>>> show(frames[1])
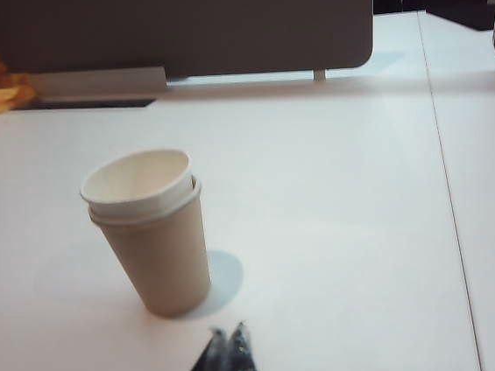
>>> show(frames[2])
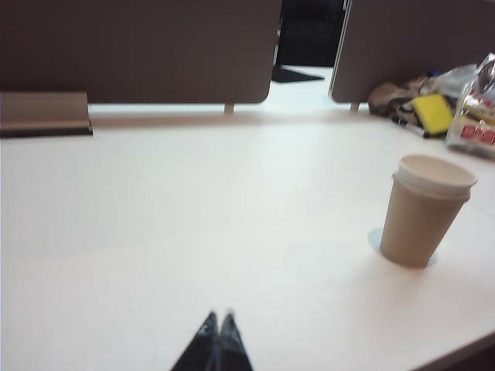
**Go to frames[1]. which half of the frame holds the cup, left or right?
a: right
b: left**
b

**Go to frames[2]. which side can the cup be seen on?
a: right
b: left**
a

